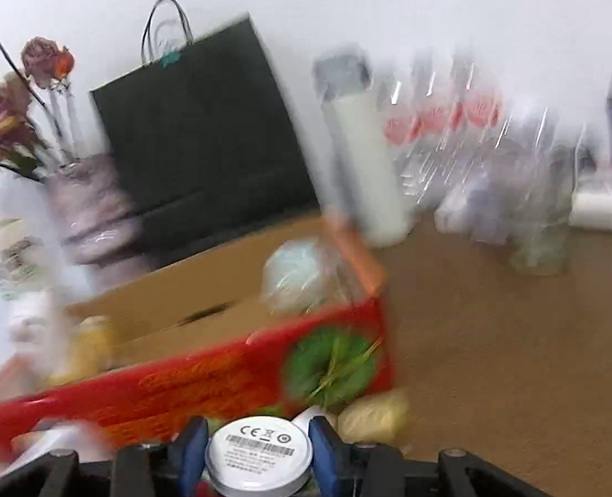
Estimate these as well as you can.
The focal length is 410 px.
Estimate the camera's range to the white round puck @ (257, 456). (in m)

Depth: 0.108 metres.

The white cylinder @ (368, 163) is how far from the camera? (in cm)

About 46.6 centimetres from the camera.

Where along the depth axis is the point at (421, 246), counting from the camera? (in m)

Its depth is about 0.459 metres.

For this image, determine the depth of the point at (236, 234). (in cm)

53.4 centimetres.

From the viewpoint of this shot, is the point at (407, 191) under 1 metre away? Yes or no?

Yes

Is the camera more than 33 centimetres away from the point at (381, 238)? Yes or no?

Yes

